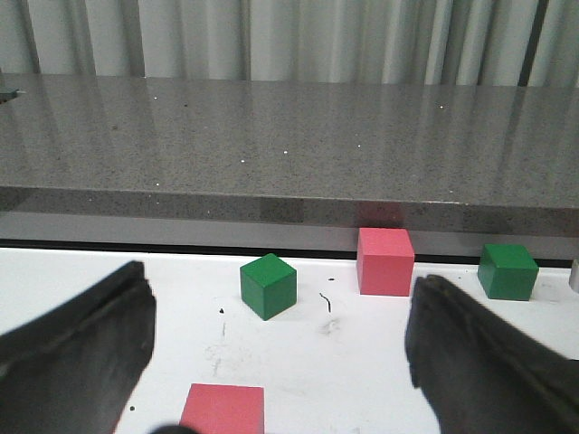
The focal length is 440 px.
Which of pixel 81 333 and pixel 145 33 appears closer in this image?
pixel 81 333

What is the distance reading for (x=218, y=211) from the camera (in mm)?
589

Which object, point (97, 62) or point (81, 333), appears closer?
point (81, 333)

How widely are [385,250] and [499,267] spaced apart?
13.2 centimetres

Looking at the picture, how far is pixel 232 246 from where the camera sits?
61.6cm

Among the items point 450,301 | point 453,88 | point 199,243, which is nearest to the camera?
point 450,301

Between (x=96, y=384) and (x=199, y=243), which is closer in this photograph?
(x=96, y=384)

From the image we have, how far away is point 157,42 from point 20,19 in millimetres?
365

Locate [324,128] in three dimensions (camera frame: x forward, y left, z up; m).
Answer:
(0.805, -0.062, 0.124)

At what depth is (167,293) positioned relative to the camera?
546mm

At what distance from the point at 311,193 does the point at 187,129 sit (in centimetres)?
32.3

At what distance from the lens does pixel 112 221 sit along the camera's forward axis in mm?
608

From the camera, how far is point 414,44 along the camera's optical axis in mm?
1106

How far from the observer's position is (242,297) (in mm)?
529

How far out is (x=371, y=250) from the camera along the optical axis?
20.66 inches

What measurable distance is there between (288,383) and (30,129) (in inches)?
25.53

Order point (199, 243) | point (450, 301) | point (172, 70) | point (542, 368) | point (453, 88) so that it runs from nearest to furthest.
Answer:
point (542, 368) < point (450, 301) < point (199, 243) < point (453, 88) < point (172, 70)

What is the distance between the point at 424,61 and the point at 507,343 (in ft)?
3.733

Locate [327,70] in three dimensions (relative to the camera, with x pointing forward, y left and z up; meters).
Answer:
(1.128, -0.096, 0.320)

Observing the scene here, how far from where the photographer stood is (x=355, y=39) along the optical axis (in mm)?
1097

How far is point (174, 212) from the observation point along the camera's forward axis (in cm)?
59.5

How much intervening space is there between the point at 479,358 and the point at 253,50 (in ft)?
3.653

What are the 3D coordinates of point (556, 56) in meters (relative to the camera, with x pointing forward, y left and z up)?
(1.081, -0.645, 0.340)
